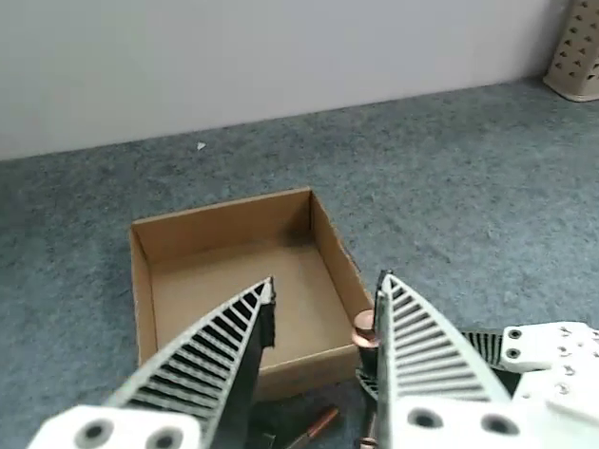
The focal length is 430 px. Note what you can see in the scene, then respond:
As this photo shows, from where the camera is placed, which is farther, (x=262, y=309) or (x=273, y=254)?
(x=273, y=254)

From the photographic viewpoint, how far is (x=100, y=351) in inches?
12.52

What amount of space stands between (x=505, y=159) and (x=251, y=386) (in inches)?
18.43

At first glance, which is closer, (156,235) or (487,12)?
(156,235)

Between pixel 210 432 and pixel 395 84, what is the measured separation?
54.0 cm

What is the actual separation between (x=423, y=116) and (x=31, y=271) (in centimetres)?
45.8

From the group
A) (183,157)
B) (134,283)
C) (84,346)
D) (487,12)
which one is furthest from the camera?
(487,12)

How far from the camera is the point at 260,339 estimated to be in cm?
11.7

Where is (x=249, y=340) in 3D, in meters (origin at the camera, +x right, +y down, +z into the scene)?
(-0.012, 0.028, 0.105)

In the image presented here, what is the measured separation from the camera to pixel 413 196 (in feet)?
1.453

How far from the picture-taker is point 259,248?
0.385 meters

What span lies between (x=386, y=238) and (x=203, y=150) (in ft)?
0.742

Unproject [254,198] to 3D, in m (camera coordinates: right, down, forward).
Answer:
(-0.038, -0.021, 0.357)

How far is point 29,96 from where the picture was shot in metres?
0.421

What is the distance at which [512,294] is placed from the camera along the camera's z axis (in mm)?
364

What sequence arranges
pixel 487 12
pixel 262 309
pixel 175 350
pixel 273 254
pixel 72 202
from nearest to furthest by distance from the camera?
pixel 175 350 → pixel 262 309 → pixel 273 254 → pixel 72 202 → pixel 487 12

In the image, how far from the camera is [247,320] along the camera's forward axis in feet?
0.364

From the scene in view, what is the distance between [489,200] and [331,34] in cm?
24.8

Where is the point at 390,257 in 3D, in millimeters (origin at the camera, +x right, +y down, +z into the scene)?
(82, 30, 387)

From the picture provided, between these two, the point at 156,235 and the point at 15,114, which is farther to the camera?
the point at 15,114

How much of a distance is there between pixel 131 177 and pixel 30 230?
104mm

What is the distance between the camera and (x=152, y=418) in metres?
0.074

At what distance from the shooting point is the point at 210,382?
0.090m
